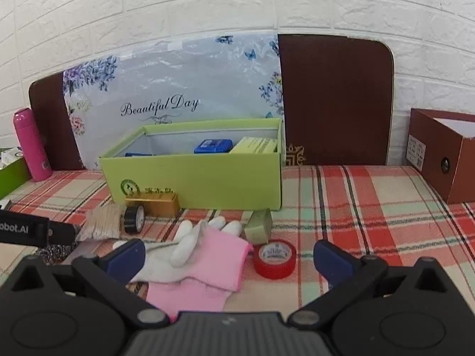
**Question:** To describe the green box at column 208, row 181 compared to the red tape roll in real life, which word is inaccurate, bigger or smaller?
**Answer:** smaller

**Question:** Suppose the length of the red tape roll minus the length of the green box at column 208, row 181 came out below zero. Must something have gone wrong?
**Answer:** no

